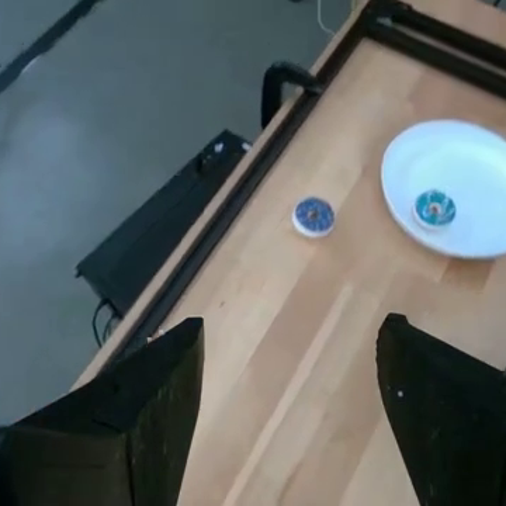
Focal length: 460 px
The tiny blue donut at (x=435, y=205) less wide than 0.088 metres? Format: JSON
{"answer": true}

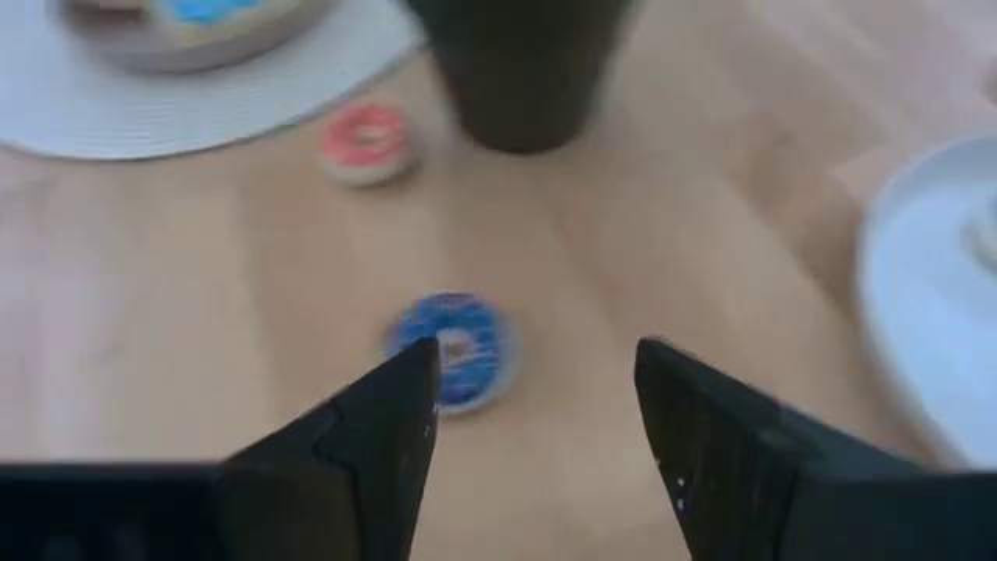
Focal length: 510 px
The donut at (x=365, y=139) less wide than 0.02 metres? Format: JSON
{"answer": false}

